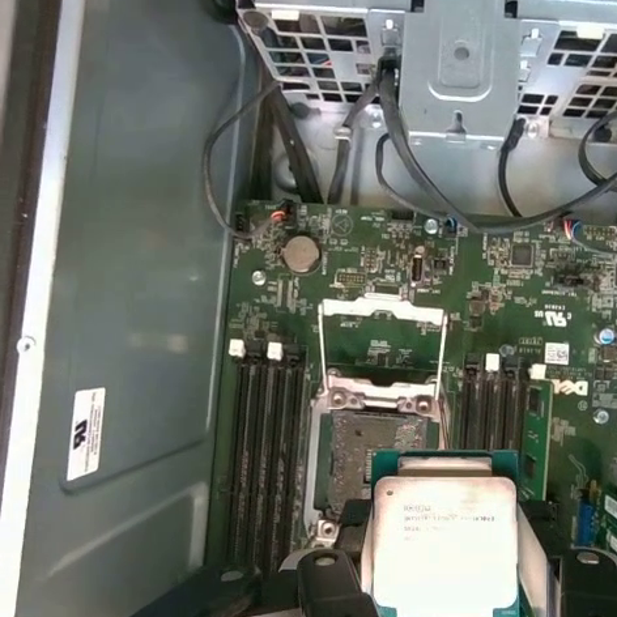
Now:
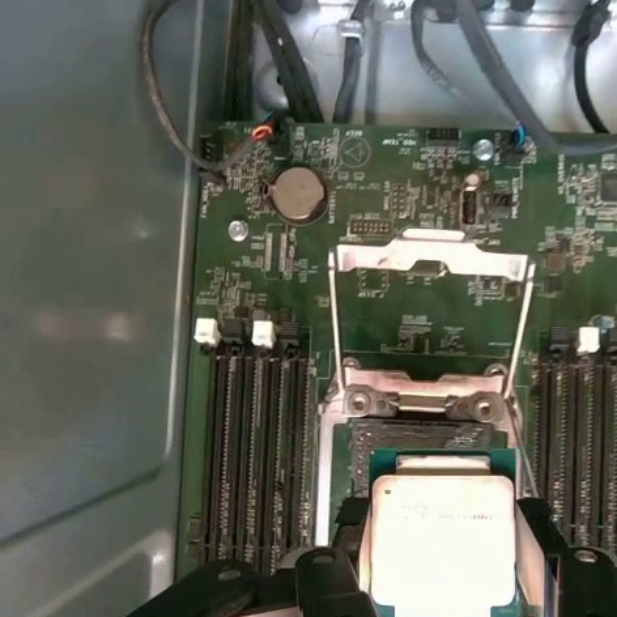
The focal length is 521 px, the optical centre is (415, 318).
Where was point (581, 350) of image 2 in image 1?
[487, 369]
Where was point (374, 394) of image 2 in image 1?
[348, 393]
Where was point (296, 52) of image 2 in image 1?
[302, 149]
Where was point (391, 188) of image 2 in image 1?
[366, 251]
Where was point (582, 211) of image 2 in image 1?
[498, 271]
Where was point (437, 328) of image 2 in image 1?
[394, 350]
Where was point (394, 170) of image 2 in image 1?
[368, 238]
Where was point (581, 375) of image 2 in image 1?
[491, 386]
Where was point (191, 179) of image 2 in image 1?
[228, 241]
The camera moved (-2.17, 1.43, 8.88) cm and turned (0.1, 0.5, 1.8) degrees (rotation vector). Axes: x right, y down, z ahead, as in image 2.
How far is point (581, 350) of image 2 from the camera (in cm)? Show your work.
In image 1: (487, 369)
Lens distortion: small
Without the rotation = (487, 369) rotated by (-0.1, -0.5, -1.8) degrees = (484, 368)
Shift in x = 484 - 581 = -97 px
Pixels from centre = 484 - 415 = 69 px
Depth = (focal length · move right - pixels from centre · move ahead) / shift = (521 · (-2.17) - 69 · 8.88) / (-97) = (-1130.57 - 612.72) / (-97) = -1743.29 / (-97) = 18.0 cm
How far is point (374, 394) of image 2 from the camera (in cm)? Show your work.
In image 1: (348, 393)
Lens distortion: small
Without the rotation = (348, 393) rotated by (-0.1, -0.5, -1.8) degrees = (346, 396)
Shift in x = 346 - 374 = -28 px
Pixels from centre = 346 - 415 = -69 px
Depth = (focal length · move right - pixels from centre · move ahead) / shift = (521 · (-2.17) - (-69) · 8.88) / (-28) = (-1130.57 - (-612.72)) / (-28) = -517.85 / (-28) = 18.5 cm
